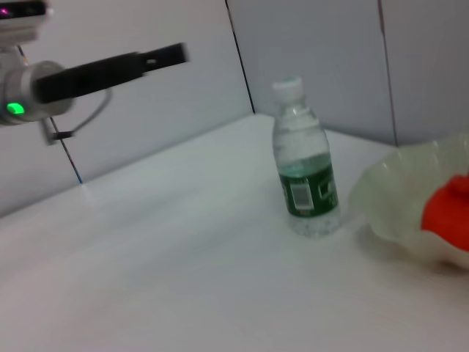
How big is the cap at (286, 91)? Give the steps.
Real span ≈ 3.0 cm
Edges: (275, 95), (303, 86)
Span in the image = √((303 − 275)² + (95 − 86)²) = 29 px
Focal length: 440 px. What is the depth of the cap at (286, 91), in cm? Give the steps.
Distance from the camera = focal length × real span ÷ span in the image = 440 × 3.0 ÷ 29 = 45.5 cm
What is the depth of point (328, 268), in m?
0.450
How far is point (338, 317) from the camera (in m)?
0.388
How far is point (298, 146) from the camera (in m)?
0.457
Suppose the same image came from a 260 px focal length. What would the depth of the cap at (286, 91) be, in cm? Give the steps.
Distance from the camera = focal length × real span ÷ span in the image = 260 × 3.0 ÷ 29 = 26.9 cm
